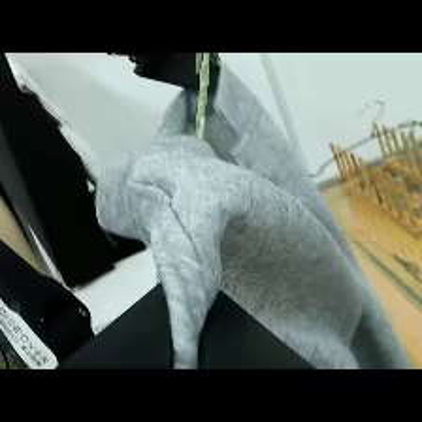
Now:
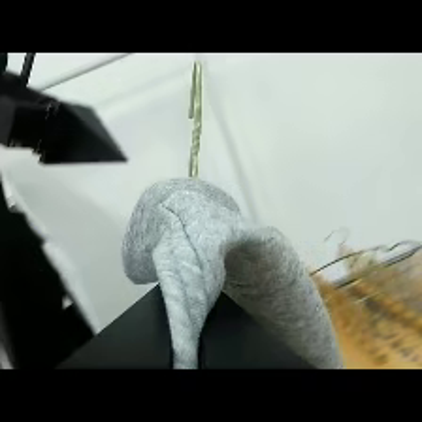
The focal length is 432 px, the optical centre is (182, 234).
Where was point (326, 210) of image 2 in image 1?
[363, 81]
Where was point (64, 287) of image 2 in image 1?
[84, 175]
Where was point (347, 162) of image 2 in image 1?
out of view
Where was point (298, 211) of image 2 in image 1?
[331, 84]
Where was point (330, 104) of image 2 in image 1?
out of view
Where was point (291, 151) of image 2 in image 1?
out of view
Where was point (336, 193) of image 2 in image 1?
[375, 60]
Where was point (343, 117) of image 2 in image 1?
out of view
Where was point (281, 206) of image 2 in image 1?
[312, 78]
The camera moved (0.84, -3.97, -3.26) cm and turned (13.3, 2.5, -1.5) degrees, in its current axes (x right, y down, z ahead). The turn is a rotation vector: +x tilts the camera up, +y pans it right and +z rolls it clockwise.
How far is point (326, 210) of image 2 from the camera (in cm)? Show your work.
Same point in image 1: (363, 81)
Lens distortion: small
With the camera's turn undone = (363, 81) rotated by (-13.3, -2.5, 1.5) degrees = (335, 193)
Parallax in y = 193 - 210 = -17 px
Pixels from centre = 193 - 234 = -41 px
Depth = (focal length * move down - pixels from centre * move ahead) / parallax = (432 * (-3.97) - (-41) * (-3.26)) / (-17) = (-1715.04 - 133.66) / (-17) = -1848.7 / (-17) = 108.7 cm
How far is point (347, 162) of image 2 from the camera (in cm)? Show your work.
Same point in image 1: out of view, so can't triangulate
Depth: about 106.7 cm
